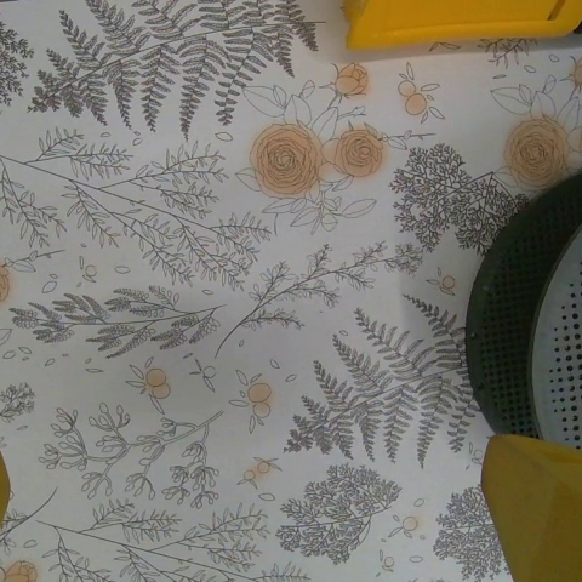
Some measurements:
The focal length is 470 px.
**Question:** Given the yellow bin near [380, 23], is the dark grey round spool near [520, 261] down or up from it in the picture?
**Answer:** Down.

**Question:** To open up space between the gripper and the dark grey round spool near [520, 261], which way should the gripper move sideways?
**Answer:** Left.

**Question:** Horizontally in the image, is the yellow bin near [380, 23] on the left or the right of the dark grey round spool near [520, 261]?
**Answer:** Left.

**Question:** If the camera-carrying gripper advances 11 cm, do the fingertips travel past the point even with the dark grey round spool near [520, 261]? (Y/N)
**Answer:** N.

